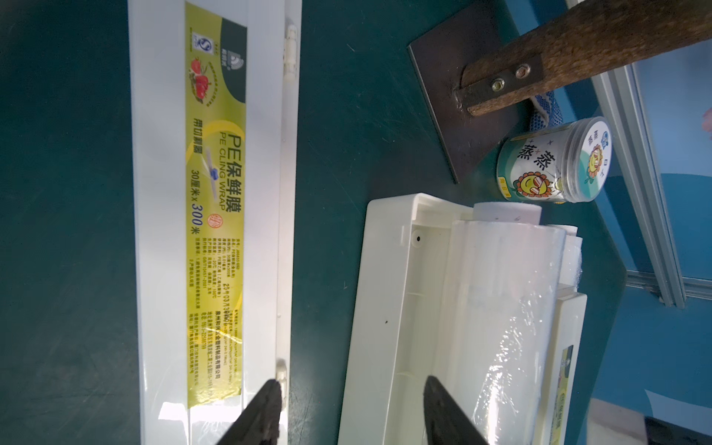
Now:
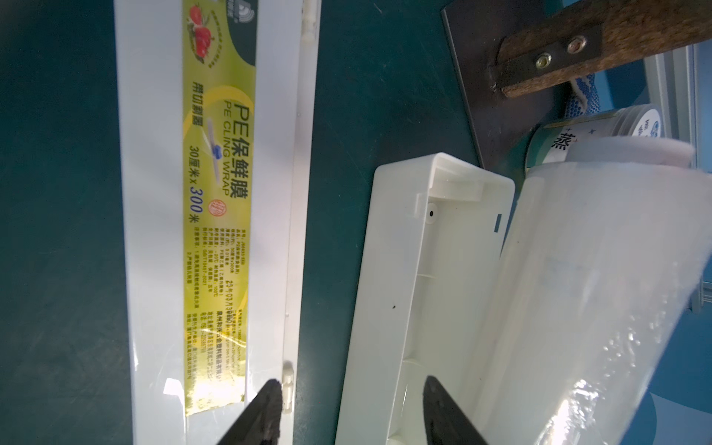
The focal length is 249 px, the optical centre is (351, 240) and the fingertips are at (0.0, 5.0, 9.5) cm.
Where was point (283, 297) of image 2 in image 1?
[274, 299]
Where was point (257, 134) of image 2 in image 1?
[248, 157]
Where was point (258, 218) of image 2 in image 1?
[250, 229]
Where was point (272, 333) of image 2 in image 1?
[265, 332]
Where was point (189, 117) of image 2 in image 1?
[191, 147]
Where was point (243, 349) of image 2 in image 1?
[239, 345]
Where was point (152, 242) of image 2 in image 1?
[159, 252]
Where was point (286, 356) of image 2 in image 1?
[279, 354]
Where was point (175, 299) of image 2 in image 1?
[179, 300]
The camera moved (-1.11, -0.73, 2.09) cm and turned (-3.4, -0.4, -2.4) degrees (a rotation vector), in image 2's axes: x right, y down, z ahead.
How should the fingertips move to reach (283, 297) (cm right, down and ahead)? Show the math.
In image 1: (274, 299)
Lens distortion: small
Without the rotation = (274, 299) rotated by (3.4, 0.4, 2.4) degrees = (275, 280)
Parallax in y = 280 − 297 = -17 px
Pixels from centre = 280 − 240 = 40 px
Depth = (focal length × move down − pixels from centre × move ahead) / parallax = (249 × (-0.73) − 40 × 2.09) / (-17) = (-181.77 − 83.6) / (-17) = -265.37 / (-17) = 15.6 cm
Right of the camera ≈ -4.3 cm
Down from the camera ≈ 3.3 cm
From the fingertips = (right, down, depth) − fingertips = (-4.3, 3.3, 15.6) − (0.0, 5.0, 9.5) = (-4.3, -1.7, 6.1) cm
Would the fingertips close on that exact spot? no
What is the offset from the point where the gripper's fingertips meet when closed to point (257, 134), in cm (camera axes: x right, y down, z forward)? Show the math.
In image 1: (248, 157)
Lens distortion: small
Without the rotation = (248, 157) rotated by (3.4, 0.4, 2.4) degrees = (252, 136)
Parallax in x = 252 − 257 = -5 px, too small to triangulate
Depth by eye ≈ 12.6 cm
Right of the camera ≈ -4.8 cm
Down from the camera ≈ -5.1 cm
From the fingertips = (right, down, depth) − fingertips = (-4.8, -5.1, 12.6) − (0.0, 5.0, 9.5) = (-4.8, -10.1, 3.1) cm
Would the fingertips close on that exact spot? no
